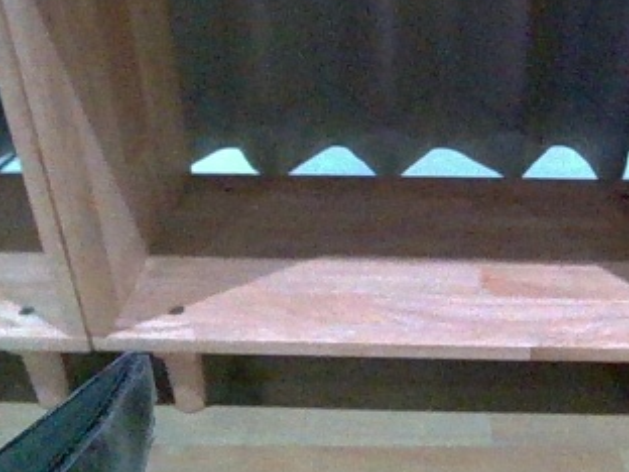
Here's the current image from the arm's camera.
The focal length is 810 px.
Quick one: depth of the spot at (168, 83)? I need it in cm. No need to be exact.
84

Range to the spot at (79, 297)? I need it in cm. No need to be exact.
69

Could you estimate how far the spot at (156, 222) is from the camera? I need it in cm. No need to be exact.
84

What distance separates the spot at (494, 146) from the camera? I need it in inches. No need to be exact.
35

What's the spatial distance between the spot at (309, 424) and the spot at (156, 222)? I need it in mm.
260

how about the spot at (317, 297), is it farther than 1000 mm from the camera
No

